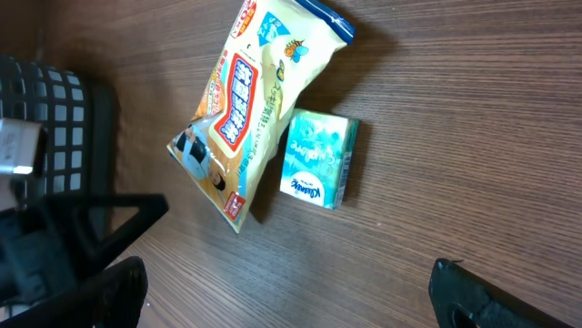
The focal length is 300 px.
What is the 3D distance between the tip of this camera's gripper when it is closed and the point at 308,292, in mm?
211

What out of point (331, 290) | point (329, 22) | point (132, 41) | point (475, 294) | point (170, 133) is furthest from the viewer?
point (132, 41)

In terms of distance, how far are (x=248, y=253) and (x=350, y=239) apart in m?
0.125

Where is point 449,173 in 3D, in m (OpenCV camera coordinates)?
(0.115, 0.007, 0.210)

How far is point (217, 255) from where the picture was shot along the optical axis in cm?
35.5

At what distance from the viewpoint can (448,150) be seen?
20.9 centimetres

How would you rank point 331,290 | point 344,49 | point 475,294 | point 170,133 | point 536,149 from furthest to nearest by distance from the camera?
point 170,133
point 331,290
point 344,49
point 536,149
point 475,294

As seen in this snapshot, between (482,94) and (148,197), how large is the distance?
25.1cm

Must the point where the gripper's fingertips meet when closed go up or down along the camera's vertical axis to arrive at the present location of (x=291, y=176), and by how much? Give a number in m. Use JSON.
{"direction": "up", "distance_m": 0.024}

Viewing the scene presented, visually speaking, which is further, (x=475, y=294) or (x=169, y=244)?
(x=169, y=244)

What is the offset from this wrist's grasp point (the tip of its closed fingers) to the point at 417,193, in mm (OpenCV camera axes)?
(98, -12, 128)

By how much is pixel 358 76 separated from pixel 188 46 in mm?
225

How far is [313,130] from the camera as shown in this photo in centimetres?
23.9

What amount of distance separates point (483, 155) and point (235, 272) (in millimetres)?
274

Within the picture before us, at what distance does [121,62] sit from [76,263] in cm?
36.0

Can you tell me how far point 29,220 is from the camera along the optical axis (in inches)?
7.62

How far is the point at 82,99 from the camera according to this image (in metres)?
0.431

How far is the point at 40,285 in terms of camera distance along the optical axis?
186mm

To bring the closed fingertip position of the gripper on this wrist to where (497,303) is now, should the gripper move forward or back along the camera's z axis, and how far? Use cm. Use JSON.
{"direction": "back", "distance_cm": 2.9}

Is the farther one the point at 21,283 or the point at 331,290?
the point at 331,290

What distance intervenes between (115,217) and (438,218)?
492 millimetres

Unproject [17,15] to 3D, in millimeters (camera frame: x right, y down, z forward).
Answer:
(-555, -304, 602)

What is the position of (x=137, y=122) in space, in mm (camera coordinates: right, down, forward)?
(-222, -61, 435)

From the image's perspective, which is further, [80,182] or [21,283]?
[80,182]

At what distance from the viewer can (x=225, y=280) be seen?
349mm

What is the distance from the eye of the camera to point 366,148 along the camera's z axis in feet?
0.797

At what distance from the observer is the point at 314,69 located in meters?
0.223
